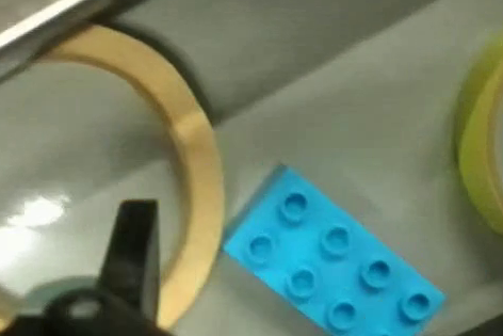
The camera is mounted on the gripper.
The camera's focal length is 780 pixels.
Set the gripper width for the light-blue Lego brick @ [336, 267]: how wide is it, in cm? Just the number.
3.1

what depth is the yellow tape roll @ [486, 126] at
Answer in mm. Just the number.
221

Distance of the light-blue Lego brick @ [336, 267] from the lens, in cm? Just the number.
23.4

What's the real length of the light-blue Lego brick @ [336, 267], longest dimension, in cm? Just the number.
6.5

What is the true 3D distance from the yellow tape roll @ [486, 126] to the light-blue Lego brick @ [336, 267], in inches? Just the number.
2.3

